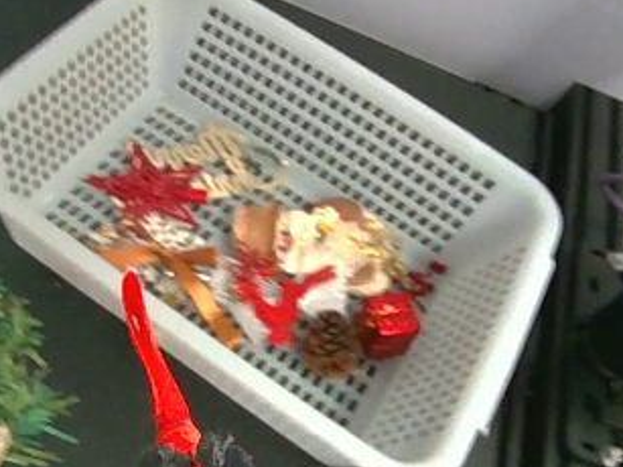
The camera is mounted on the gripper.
Input: For a two-finger grasp, how wide is the pine cone? Tell me briefly.
Output: Approximately 1.5 in.
Input: What is the direct line distance between the ribbon at <130, 252> and the pine cone at <327, 344>? Answer in a sentence.
Output: It comes to 5.6 in.
Input: What's the distance to the ribbon at <130, 252> from the camera position? Answer in a sentence.
Output: That's 21.1 in.
